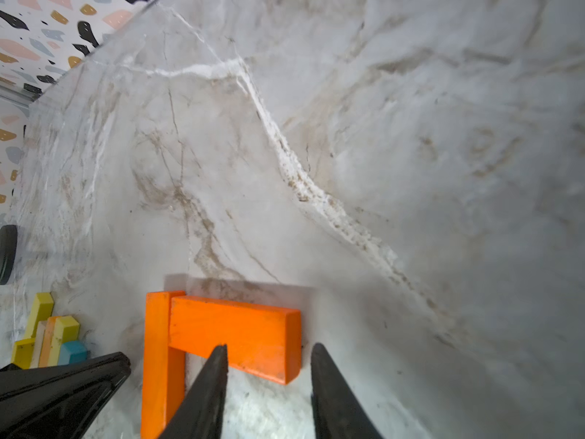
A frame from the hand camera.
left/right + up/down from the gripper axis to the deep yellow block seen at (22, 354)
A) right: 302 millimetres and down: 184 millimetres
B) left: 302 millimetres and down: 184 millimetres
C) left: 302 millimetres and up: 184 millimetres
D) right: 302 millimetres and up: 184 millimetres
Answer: B
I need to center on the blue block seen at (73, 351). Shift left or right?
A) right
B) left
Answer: B
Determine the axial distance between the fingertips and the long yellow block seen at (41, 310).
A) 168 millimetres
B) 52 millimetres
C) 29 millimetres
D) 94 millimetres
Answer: A
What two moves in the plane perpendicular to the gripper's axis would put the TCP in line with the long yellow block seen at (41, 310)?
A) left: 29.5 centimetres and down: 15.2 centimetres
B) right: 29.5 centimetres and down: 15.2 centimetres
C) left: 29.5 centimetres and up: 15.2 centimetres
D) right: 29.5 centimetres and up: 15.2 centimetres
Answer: A
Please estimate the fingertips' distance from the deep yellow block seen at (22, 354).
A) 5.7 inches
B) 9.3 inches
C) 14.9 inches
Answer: C
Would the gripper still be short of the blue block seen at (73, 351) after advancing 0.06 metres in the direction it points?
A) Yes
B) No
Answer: A
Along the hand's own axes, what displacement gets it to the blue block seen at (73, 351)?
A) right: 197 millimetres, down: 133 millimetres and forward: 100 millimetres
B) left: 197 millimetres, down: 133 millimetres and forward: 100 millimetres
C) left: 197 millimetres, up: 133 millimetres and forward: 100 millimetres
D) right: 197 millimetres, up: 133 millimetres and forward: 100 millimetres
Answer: B
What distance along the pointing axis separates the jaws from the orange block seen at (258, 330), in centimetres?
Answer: 2.2 centimetres
